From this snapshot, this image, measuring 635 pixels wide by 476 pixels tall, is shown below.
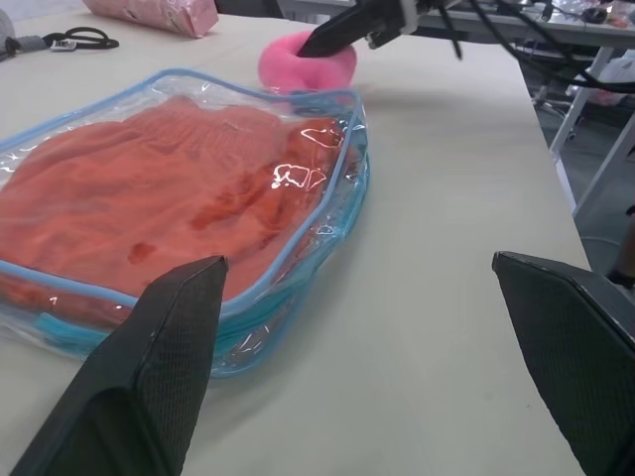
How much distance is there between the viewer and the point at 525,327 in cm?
8.6

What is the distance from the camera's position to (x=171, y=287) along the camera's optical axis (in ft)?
0.24

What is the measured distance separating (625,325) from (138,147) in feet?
0.78

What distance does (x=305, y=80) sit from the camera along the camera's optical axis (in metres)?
0.38

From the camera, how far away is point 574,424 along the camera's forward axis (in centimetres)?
7.0

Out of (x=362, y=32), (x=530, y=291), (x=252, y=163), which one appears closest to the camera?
(x=530, y=291)

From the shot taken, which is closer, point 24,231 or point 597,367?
point 597,367

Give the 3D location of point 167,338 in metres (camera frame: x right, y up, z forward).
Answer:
(-0.025, -0.016, 0.064)

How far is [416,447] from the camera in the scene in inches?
5.49

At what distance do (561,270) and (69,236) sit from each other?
0.18 m

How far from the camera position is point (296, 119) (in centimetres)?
27.7

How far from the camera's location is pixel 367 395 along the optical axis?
0.508 ft

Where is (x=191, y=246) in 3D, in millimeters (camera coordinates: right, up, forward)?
(-55, -3, 176)

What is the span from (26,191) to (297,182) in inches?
5.30

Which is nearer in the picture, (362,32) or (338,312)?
(338,312)

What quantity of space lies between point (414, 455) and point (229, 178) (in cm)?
16.2

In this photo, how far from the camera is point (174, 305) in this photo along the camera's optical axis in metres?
0.07

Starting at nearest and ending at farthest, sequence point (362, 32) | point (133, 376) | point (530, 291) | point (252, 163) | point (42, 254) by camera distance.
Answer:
point (133, 376)
point (530, 291)
point (42, 254)
point (252, 163)
point (362, 32)

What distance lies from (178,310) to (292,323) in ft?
0.37

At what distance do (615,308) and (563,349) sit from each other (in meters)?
0.01

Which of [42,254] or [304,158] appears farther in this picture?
[304,158]

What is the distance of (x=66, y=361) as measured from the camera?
0.15 m

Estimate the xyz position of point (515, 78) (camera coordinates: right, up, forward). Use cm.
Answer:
(27.2, 22.0, 52.2)
